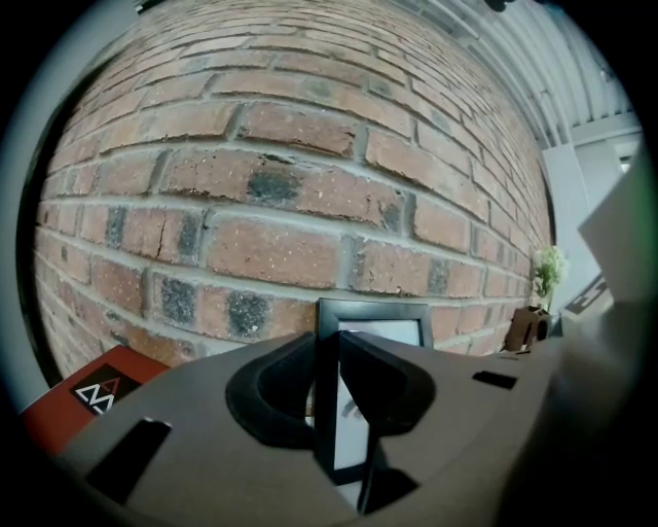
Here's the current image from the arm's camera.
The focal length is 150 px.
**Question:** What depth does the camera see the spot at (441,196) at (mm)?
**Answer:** roughly 152 millimeters

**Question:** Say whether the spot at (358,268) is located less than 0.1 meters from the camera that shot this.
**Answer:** nope

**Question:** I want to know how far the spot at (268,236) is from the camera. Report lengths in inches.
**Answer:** roughly 4.5 inches

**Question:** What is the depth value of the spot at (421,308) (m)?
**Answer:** roughly 0.129 meters

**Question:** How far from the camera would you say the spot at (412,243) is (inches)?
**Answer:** roughly 5.7 inches

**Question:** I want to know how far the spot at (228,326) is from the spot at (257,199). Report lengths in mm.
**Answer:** roughly 107 millimeters

